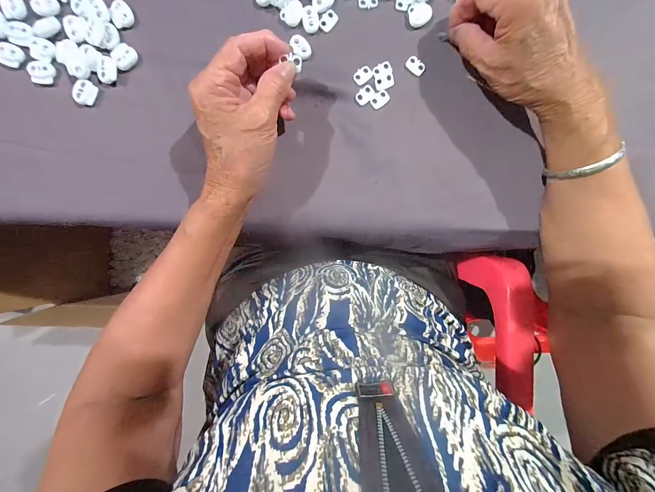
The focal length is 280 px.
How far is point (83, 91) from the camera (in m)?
0.253
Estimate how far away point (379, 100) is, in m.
0.266
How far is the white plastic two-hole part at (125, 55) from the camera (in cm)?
25.6
